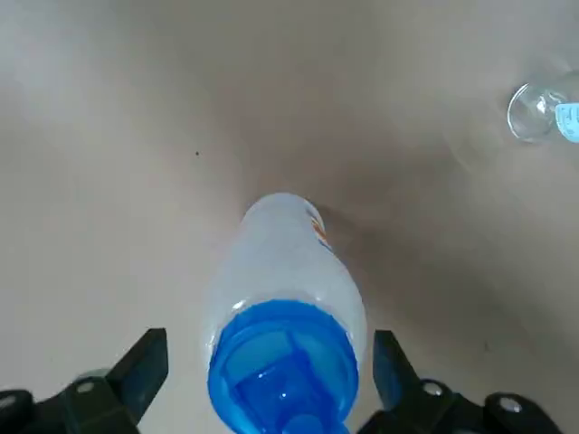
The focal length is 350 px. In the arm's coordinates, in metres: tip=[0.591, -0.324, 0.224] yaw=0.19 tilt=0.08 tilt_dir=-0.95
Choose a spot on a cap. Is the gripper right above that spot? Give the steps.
Cap: at (283, 371)
Where the gripper would land: (272, 335)
Error right in the image: about 0.005 m
Error up in the image: about 0.011 m (measured in the arm's xy plane; from this camera angle, the point appears below the landing spot)
Image right, in the arm's axes = (cos(yaw), sin(yaw)) = (cos(0.19), sin(0.19)) = (0.982, 0.189)
Image up, in the arm's axes = (-sin(yaw), cos(yaw)) = (-0.189, 0.982)
Move = error right * image right + error up * image up = 0.005 * (0.982, 0.189) + 0.011 * (-0.189, 0.982) = (0.003, 0.012) m
New position = tip + move = (0.591, -0.324) + (0.003, 0.012) = (0.594, -0.312) m
Distance to move = sqrt(0.003^2 + 0.012^2) = 0.012 m
Lined up (within 0.02 m)? 0.012 < 0.02, so yes
